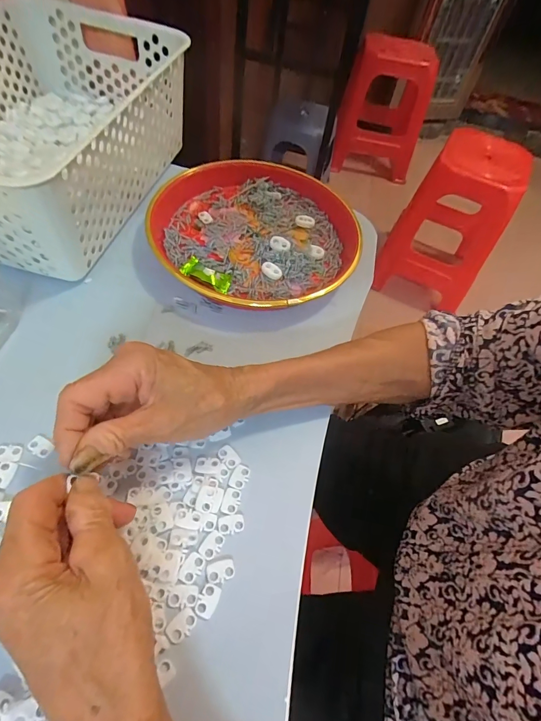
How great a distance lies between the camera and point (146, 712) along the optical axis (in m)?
0.149

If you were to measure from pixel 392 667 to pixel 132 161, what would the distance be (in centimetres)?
54.7

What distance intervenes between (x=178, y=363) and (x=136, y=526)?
0.114 meters

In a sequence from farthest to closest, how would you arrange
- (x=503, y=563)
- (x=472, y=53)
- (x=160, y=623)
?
(x=472, y=53)
(x=503, y=563)
(x=160, y=623)

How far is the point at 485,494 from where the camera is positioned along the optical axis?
10.86 inches

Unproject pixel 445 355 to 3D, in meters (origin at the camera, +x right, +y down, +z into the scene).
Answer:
(0.143, -0.004, 0.304)

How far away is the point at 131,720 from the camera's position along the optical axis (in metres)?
0.144

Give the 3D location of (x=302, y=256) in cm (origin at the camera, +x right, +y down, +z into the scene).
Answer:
(3.3, -10.9, 39.9)

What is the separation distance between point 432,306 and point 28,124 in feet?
4.785

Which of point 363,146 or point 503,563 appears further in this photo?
point 363,146

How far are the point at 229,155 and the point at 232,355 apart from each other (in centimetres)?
235.7

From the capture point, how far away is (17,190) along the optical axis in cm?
26.3

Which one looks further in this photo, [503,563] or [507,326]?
[507,326]

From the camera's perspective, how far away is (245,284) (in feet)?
1.242

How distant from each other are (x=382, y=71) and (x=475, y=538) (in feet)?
6.764

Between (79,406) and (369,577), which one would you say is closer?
(79,406)

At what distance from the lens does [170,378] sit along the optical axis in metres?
0.228

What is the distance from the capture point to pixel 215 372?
0.249 m

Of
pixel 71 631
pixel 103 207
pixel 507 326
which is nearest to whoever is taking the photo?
pixel 71 631

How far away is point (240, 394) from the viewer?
0.248m

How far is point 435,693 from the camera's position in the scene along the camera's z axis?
0.903 ft

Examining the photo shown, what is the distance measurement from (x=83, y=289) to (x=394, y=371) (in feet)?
0.976

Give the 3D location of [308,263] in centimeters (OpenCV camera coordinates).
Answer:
(4.0, -10.2, 39.6)
